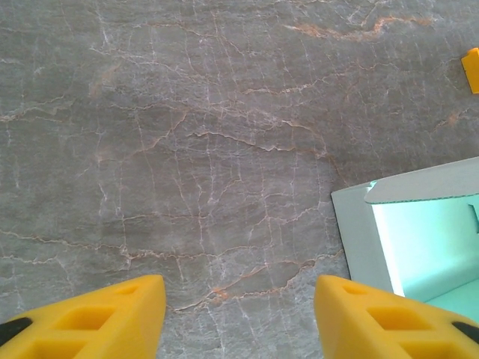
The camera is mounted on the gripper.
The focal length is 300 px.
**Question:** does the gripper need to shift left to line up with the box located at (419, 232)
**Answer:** no

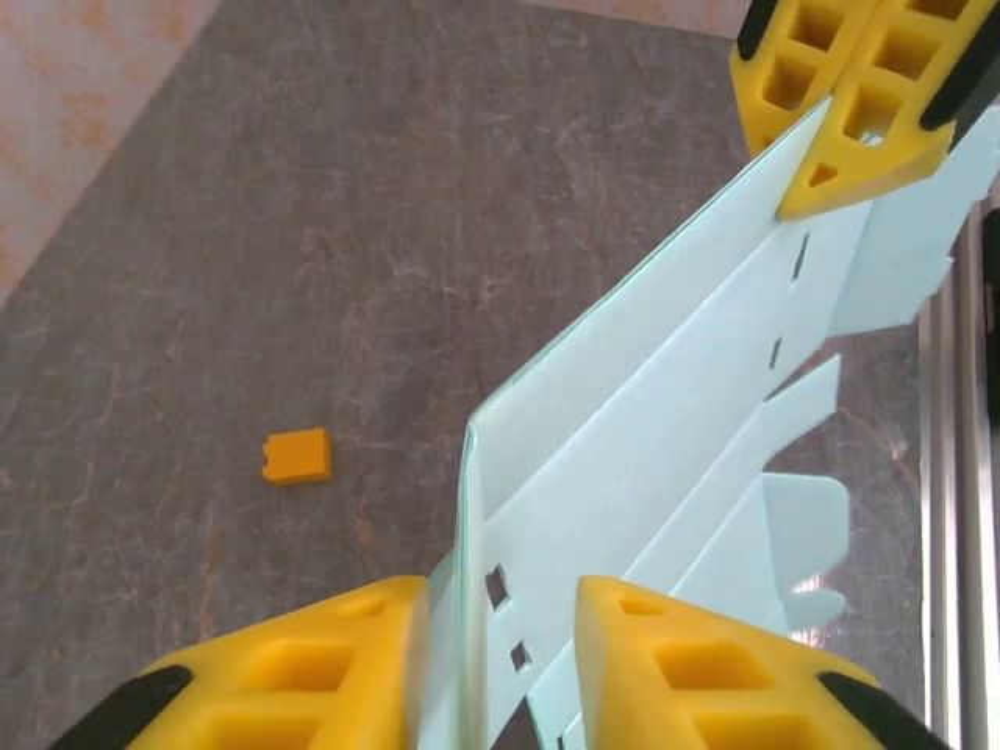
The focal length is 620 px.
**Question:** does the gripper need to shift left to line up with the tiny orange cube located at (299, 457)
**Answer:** yes

